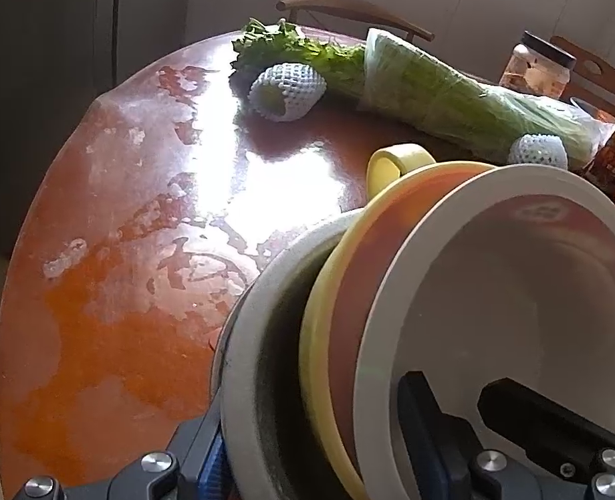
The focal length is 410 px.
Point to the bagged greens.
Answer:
[440,91]

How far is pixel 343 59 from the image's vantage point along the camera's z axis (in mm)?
367

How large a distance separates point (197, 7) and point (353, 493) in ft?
4.603

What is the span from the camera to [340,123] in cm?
38.2

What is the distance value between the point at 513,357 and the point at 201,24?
138.1 cm

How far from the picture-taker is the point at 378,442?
0.253ft

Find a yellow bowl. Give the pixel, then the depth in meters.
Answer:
(332, 344), 0.091 meters

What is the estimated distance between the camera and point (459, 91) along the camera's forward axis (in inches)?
13.91

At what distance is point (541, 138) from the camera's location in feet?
1.093

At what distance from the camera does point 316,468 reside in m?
0.094

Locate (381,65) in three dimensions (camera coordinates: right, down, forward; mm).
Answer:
(67, -175, 356)

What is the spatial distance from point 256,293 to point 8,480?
0.463 ft

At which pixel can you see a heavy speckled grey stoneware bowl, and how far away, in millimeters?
(265,411), 94 millimeters

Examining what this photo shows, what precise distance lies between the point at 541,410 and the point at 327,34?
68.1 cm

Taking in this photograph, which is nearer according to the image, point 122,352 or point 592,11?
point 122,352

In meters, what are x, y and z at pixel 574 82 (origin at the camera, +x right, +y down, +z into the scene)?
(0.878, -0.580, 1.079)

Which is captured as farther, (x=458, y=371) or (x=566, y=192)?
(x=458, y=371)

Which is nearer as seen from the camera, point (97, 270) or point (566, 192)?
point (566, 192)

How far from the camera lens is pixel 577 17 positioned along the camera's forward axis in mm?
1098

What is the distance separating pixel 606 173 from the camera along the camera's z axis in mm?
424
